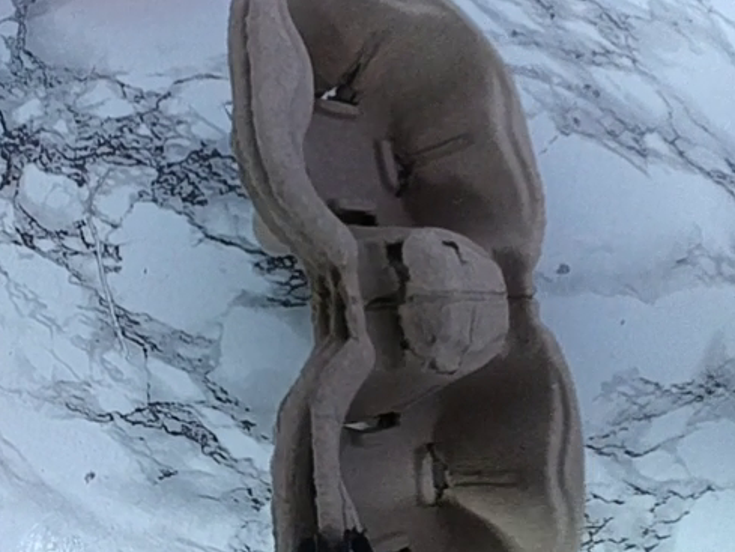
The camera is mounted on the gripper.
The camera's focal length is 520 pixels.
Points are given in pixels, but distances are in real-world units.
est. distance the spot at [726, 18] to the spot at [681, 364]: 0.215 meters
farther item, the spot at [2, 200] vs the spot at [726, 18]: the spot at [726, 18]
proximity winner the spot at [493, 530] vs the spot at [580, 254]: the spot at [493, 530]
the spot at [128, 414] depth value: 0.172 meters
